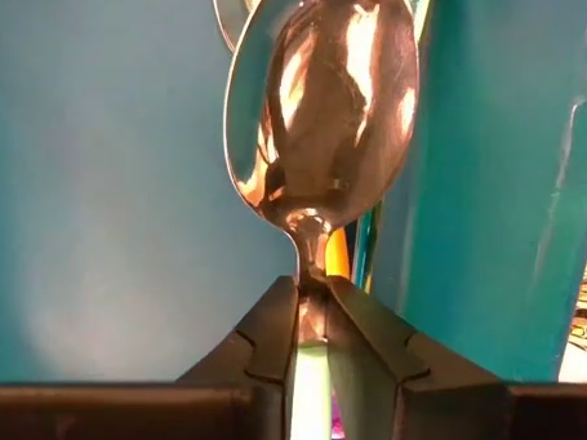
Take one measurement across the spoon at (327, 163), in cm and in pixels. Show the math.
Actual size ≈ 4.1 cm
Opposite edges: (227, 163), (401, 163)
Apparent size = 401 - 227 = 174 px
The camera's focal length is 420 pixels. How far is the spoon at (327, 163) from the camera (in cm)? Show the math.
Depth = focal length × actual size / apparent size = 420 × 4.1 / 174 = 9.9 cm
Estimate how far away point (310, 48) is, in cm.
9.0
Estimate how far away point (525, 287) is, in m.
0.130
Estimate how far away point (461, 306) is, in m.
0.136
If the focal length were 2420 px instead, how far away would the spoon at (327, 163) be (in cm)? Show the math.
Depth = focal length × actual size / apparent size = 2420 × 4.1 / 174 = 57.0 cm
